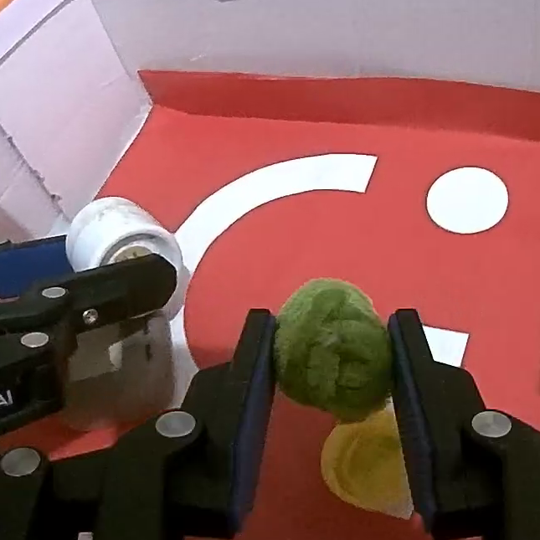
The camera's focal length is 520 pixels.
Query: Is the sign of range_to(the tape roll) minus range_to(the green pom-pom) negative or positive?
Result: Positive
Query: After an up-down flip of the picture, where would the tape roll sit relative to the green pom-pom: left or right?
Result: Left
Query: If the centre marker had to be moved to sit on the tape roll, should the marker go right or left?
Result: Left
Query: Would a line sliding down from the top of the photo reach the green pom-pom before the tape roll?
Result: No
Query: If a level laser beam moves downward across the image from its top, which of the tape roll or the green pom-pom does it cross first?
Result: The tape roll
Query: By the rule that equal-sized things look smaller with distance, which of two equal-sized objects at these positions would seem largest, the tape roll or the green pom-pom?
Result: The green pom-pom
